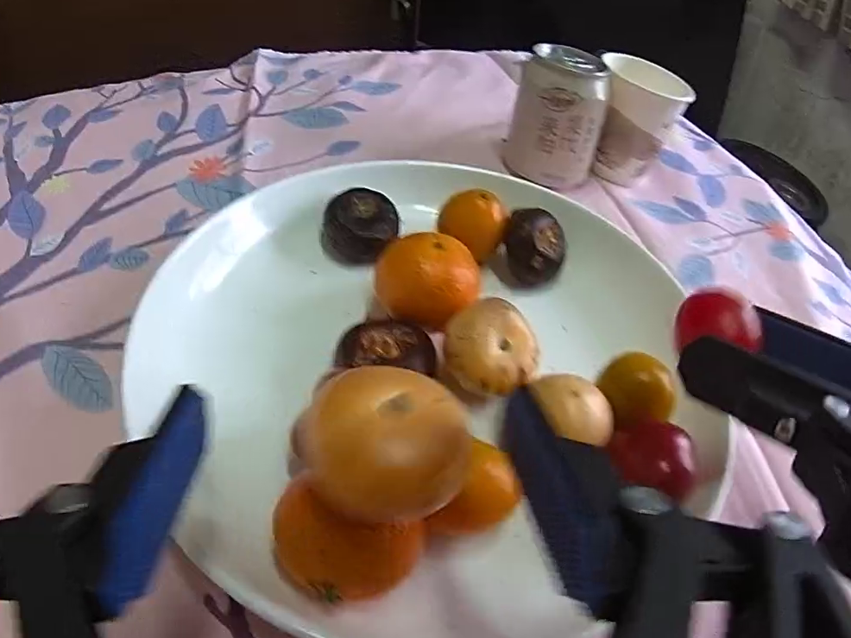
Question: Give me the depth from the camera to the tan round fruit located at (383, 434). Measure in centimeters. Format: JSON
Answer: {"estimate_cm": 12}

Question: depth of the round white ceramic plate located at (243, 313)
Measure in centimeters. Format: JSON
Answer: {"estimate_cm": 24}

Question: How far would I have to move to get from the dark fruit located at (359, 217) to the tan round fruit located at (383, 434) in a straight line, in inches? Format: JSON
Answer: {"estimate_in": 7}

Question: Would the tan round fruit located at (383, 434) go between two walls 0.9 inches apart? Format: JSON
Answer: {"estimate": false}

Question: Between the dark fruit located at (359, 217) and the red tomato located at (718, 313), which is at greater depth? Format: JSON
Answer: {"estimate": "dark fruit"}

